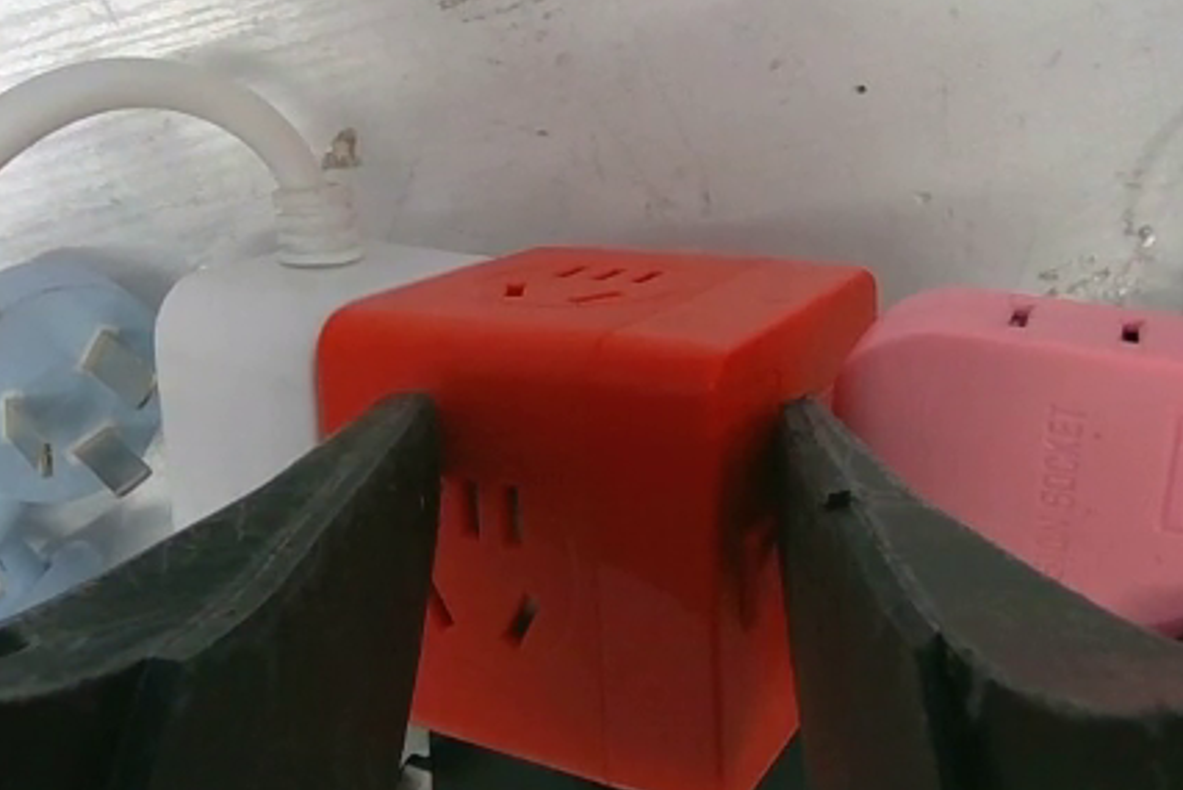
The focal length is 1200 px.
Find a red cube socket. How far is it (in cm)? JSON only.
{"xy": [613, 364], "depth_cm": 13.8}
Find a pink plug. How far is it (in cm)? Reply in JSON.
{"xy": [1104, 431], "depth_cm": 14.2}
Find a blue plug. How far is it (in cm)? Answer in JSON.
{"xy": [34, 378], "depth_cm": 18.0}
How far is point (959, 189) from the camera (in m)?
0.236
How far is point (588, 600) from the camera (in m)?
0.144
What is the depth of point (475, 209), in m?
0.218
